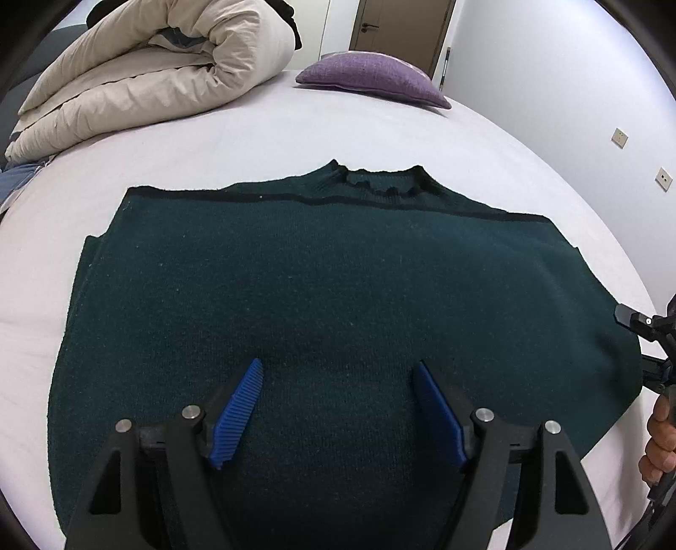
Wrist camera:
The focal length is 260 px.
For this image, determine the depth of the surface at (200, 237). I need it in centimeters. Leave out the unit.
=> 14.7
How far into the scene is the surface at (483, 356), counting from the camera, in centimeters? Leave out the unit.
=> 12.5
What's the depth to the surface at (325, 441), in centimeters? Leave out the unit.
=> 9.1
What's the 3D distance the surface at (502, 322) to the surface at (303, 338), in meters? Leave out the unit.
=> 0.122
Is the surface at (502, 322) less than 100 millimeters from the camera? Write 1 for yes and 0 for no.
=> 0
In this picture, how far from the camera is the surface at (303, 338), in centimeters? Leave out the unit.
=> 11.8
